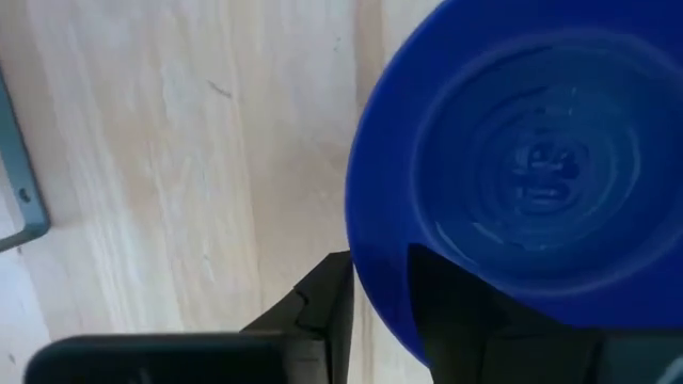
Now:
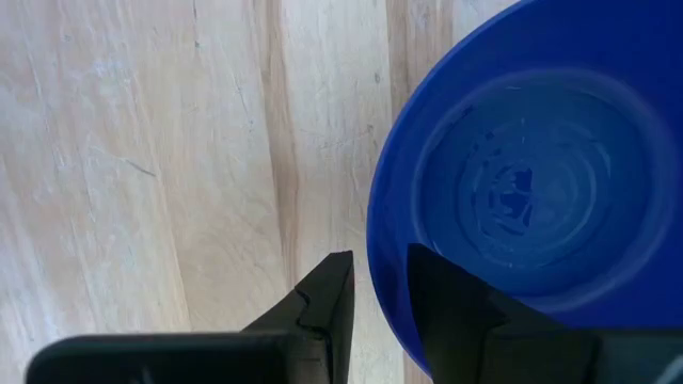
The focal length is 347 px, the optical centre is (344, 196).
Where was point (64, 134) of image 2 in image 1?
[145, 47]
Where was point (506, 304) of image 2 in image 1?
on the gripper
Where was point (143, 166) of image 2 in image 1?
[221, 85]
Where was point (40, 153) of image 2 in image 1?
[121, 66]
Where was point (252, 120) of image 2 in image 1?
[339, 36]
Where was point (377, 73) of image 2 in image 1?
out of view
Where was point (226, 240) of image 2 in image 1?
[300, 170]
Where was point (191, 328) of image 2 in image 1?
[258, 258]
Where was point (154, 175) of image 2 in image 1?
[231, 95]
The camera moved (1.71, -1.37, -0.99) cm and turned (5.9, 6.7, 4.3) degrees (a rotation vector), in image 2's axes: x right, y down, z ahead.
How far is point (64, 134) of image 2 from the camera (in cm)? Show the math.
Same point in image 1: (145, 47)
Lens distortion: small
Corrected for the turn = (145, 47) rotated by (-5.9, -6.7, -4.3) degrees = (86, 95)
Shift in y = 95 - 134 = -39 px
Pixels from centre = 95 - 196 = -101 px
Depth = (focal length · move down - pixels from centre · move ahead) / shift = (347 · (-1.37) - (-101) · (-0.99)) / (-39) = (-475.39 - 99.99) / (-39) = -575.38 / (-39) = 14.8 cm
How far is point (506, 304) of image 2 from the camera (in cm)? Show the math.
Same point in image 1: it moves with the camera, so can't triangulate
Depth ≈ 6.6 cm
